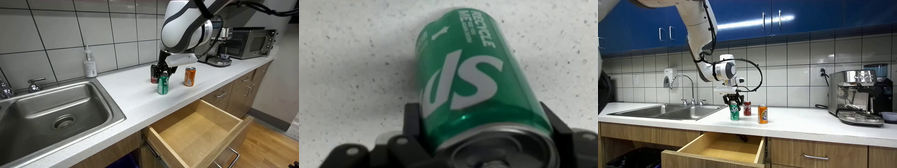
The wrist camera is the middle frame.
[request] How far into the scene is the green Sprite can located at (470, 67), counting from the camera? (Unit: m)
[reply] 0.148 metres
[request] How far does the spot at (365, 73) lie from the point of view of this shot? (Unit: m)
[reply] 0.220 metres
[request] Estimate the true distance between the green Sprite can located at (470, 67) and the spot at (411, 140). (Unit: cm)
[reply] 4.7 centimetres
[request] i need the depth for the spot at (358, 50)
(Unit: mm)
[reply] 209 millimetres
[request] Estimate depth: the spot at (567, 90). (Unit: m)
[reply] 0.249 metres
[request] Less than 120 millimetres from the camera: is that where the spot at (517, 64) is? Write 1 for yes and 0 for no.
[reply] 0
